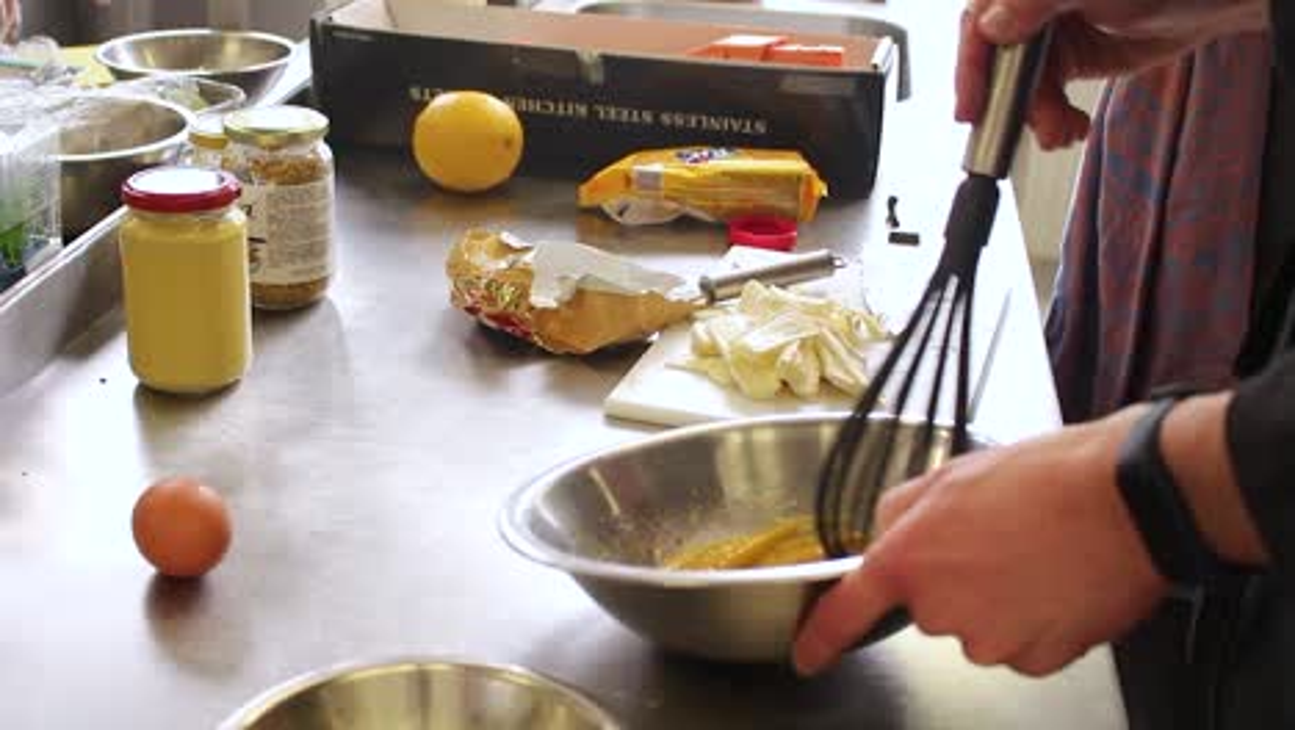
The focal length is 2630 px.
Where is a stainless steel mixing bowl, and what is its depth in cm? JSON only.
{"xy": [676, 515], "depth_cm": 127.8}
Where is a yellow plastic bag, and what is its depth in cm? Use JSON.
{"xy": [706, 186], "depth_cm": 173.4}
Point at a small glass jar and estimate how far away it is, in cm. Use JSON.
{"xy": [186, 280], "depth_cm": 138.8}
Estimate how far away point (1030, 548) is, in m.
1.090
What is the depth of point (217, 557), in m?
1.246
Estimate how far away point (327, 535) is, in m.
1.291
